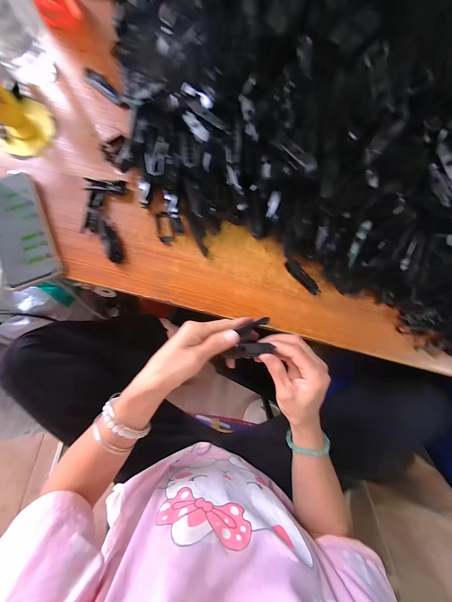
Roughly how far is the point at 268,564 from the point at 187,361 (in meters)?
0.196

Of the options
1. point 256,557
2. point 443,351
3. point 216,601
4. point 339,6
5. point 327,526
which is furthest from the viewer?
point 443,351

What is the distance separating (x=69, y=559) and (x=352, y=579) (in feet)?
0.912

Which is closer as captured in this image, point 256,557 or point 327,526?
point 256,557

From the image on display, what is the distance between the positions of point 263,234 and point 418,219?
19.3 cm

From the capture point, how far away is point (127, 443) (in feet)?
0.900

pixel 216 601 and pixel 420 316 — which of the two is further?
pixel 420 316

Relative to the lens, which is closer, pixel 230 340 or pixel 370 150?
pixel 230 340

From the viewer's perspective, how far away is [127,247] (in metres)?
0.337

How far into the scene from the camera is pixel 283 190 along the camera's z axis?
28.9cm

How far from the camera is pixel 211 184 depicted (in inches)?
11.89

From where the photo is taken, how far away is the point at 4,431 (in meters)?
0.565

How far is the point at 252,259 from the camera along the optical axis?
1.102 ft

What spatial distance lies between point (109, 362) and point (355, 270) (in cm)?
41.6

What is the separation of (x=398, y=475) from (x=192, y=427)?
0.770m

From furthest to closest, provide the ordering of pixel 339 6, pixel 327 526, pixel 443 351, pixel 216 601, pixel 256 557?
1. pixel 443 351
2. pixel 327 526
3. pixel 339 6
4. pixel 256 557
5. pixel 216 601

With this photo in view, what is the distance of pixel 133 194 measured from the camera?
0.343 metres

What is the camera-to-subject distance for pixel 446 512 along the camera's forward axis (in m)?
0.633

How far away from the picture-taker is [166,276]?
13.16 inches

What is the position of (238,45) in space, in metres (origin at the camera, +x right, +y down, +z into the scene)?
(0.014, -0.287, 0.247)

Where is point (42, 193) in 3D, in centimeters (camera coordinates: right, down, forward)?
(-28.1, -16.5, 33.8)

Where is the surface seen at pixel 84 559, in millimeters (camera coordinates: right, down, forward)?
(-127, 232, 198)

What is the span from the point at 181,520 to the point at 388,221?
0.424 meters
